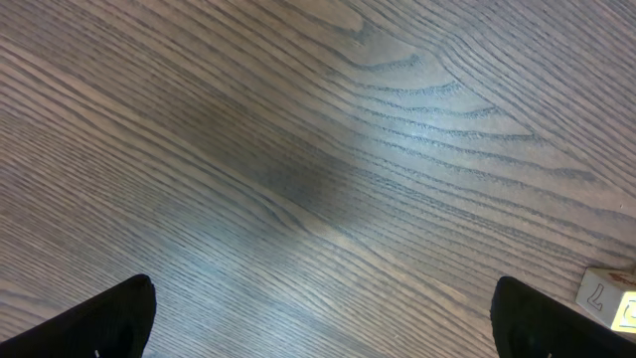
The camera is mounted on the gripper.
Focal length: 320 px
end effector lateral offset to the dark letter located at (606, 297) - Right: 7.6 in.
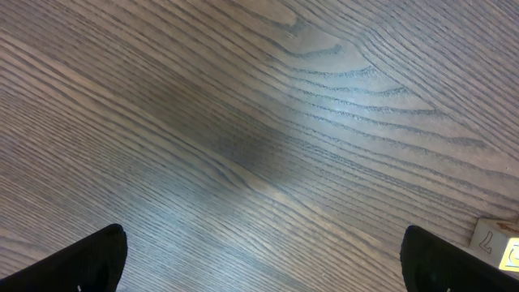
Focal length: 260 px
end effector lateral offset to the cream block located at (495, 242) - Right: 7.6 in.
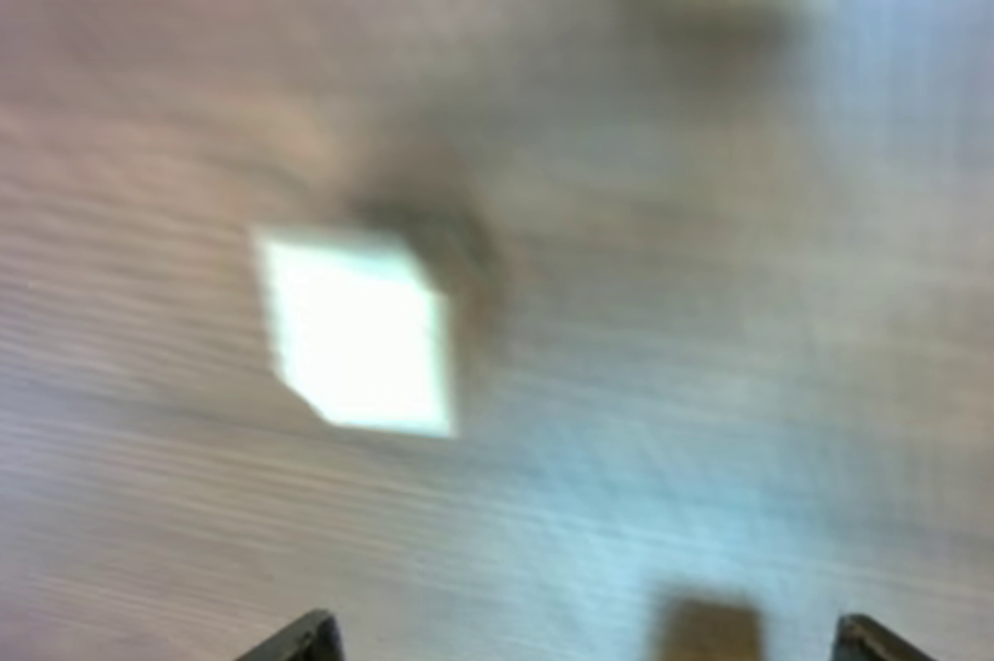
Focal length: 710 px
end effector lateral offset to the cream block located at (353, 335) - Left: 2.1 in.
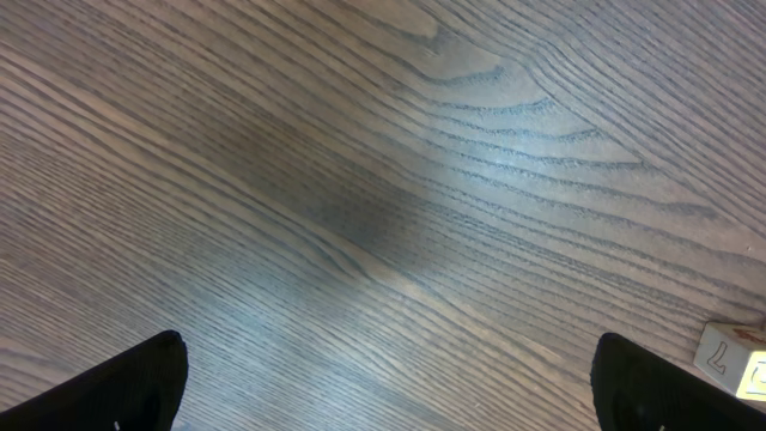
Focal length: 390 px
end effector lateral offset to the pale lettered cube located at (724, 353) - Right: 7.6 in.
